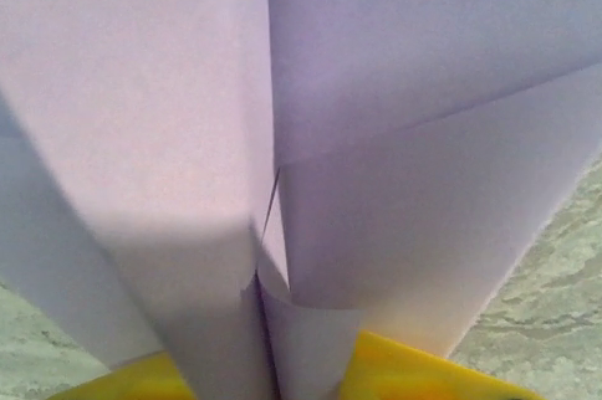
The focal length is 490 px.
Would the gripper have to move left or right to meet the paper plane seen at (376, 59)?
right
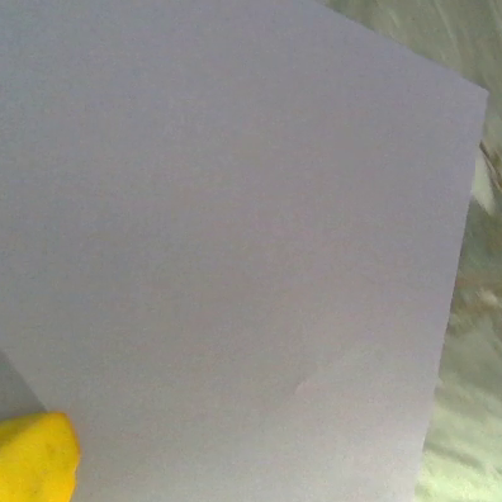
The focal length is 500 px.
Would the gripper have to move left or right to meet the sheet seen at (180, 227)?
left
